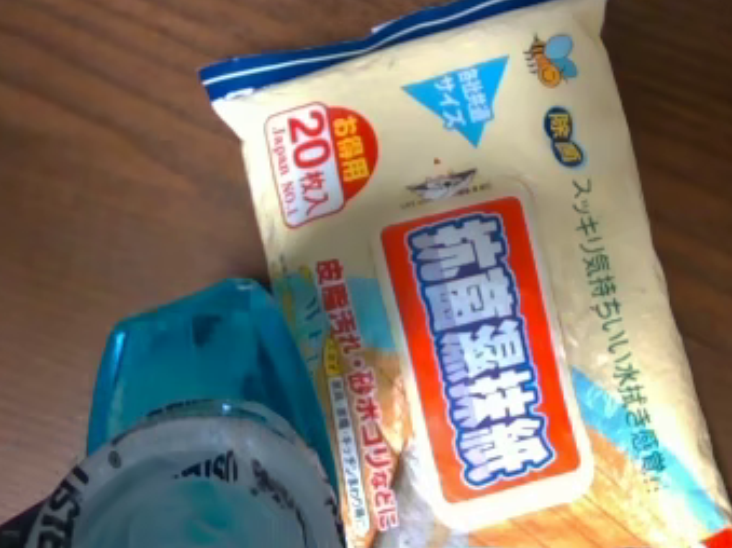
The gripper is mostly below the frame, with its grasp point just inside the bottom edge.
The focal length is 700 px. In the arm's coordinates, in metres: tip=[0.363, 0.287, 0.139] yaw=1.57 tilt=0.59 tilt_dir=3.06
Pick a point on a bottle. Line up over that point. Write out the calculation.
Bottle: pixel (201, 514)
Going straight down, the gripper lands at: (408, 462)
Offset right in the picture ~ -0.025 m
Offset up in the picture ~ 0.007 m (as if seen from straight overhead; perspective puts the point's pixel below the landing spot)
Picture right, in the arm's axes = (cos(yaw), sin(yaw)) = (cos(1.57), sin(1.57)) = (0.001, 1.000)
Picture up, in the arm's axes = (-sin(yaw), cos(yaw)) = (-1.000, 0.001)
Move = offset right * picture right + offset up * picture up = -0.025 * (0.001, 1.000) + 0.007 * (-1.000, 0.001) = (-0.007, -0.025) m
New position = tip + move = (0.363, 0.287) + (-0.007, -0.025) = (0.356, 0.262) m
Length of the move = sqrt((-0.007)**2 + (-0.025)**2) = 0.026 m
Already lined up (within 0.02 m)? 0.026 >= 0.02, so no
